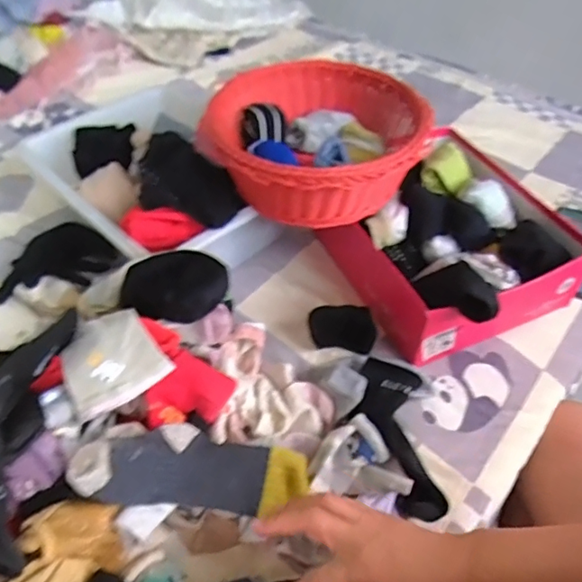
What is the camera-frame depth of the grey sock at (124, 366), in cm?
52.2
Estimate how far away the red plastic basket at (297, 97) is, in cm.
69.5
